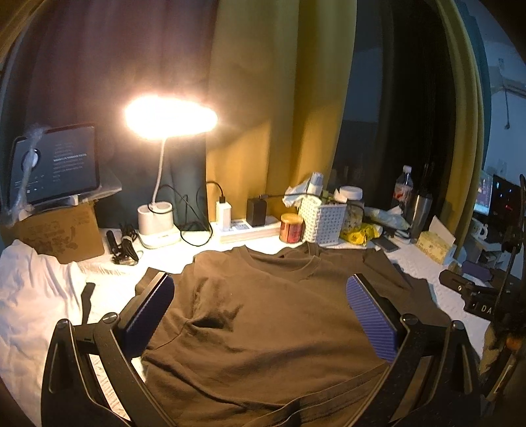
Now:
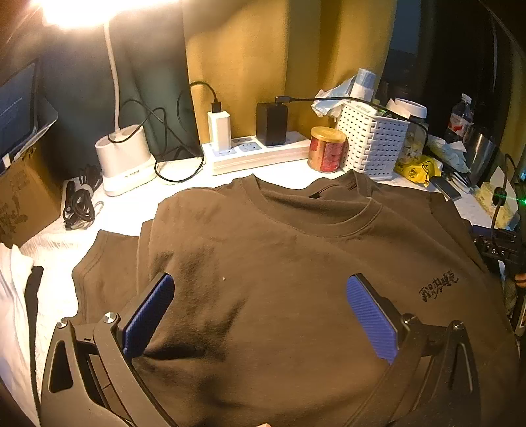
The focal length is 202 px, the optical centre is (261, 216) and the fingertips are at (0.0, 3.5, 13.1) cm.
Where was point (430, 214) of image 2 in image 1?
[362, 262]
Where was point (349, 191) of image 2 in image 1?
[304, 254]
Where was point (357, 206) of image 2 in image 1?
[305, 260]
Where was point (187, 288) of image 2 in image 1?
[215, 294]
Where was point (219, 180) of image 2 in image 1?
[224, 247]
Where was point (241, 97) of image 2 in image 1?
[238, 193]
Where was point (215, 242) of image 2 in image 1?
[225, 277]
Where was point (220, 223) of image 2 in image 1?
[228, 268]
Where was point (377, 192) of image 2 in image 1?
[323, 253]
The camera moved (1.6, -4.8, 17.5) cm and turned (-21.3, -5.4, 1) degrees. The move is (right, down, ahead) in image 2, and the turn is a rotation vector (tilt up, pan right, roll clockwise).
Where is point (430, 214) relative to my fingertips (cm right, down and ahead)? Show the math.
Same point in image 1: (362, 262)
Lens distortion: too large to triangulate
Depth by eye ≈ 22.1 cm
Right of the camera ≈ 25.1 cm
Down from the camera ≈ -0.3 cm
Offset = (right, down, depth) - fingertips = (25.1, -0.3, 22.1) - (0.0, 3.5, 13.1) = (25.1, -3.8, 9.0) cm
Between the fingers? no
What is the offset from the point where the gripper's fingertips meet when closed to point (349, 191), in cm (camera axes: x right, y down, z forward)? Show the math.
Same point in image 1: (304, 254)
Lens distortion: too large to triangulate
Depth by eye ≈ 24.1 cm
Right of the camera ≈ 11.3 cm
Down from the camera ≈ -3.2 cm
Offset = (right, down, depth) - fingertips = (11.3, -3.2, 24.1) - (0.0, 3.5, 13.1) = (11.3, -6.7, 11.0) cm
Between the fingers? no
